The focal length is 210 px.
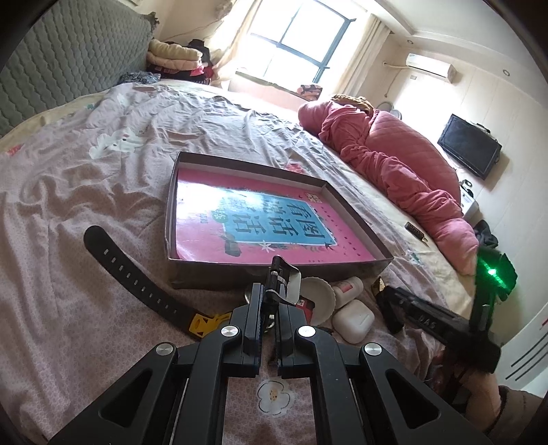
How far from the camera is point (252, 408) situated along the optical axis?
0.114 meters

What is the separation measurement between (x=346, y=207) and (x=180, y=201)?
0.291m

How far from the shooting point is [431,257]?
485mm

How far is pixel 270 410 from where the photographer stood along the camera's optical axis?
117 millimetres

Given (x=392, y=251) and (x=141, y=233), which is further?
(x=392, y=251)

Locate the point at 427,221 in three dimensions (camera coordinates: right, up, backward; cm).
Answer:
(60.9, 5.1, -65.4)

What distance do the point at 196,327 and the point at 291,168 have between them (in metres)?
0.458

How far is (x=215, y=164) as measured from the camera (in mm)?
331

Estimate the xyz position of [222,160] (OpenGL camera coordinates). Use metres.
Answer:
(-0.081, 0.124, -0.333)

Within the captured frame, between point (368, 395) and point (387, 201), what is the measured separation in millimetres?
799

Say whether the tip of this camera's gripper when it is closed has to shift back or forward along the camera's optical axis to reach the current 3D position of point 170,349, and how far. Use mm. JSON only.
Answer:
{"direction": "back", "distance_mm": 69}

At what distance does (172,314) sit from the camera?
0.136 metres

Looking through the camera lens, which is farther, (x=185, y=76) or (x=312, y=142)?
(x=185, y=76)

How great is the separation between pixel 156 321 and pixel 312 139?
87.5cm

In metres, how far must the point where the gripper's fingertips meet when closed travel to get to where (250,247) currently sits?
0.110

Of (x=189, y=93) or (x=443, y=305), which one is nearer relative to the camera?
(x=443, y=305)

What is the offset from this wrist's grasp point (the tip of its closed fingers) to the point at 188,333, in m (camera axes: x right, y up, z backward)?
(-0.061, -0.039, -0.007)

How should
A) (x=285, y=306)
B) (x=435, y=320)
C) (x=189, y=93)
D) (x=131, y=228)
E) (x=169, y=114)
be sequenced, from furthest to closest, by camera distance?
(x=189, y=93)
(x=169, y=114)
(x=131, y=228)
(x=435, y=320)
(x=285, y=306)

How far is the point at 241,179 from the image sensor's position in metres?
0.354

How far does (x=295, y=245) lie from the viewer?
27.0 cm

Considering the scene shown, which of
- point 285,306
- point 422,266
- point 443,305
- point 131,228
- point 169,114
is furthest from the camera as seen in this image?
point 169,114

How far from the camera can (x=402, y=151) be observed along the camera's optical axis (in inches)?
32.62

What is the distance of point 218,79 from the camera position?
1.923 metres

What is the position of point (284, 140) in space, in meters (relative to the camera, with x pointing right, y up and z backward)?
(0.046, 0.316, -0.659)

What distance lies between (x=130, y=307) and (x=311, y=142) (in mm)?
809

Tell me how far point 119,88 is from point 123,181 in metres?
0.622

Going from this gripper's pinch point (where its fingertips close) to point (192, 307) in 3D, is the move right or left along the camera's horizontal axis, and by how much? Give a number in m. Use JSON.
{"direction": "left", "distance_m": 0.064}
